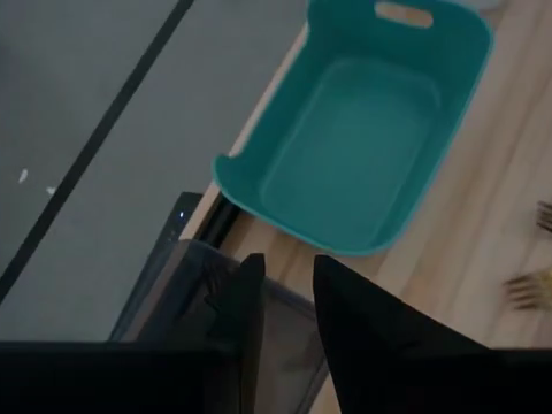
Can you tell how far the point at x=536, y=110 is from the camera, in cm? 31.7 centimetres
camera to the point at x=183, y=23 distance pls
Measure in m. 1.569 metres
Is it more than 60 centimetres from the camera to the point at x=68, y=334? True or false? true
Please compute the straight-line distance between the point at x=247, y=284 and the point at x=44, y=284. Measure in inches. 60.1 inches
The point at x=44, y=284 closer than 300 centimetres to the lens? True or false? true
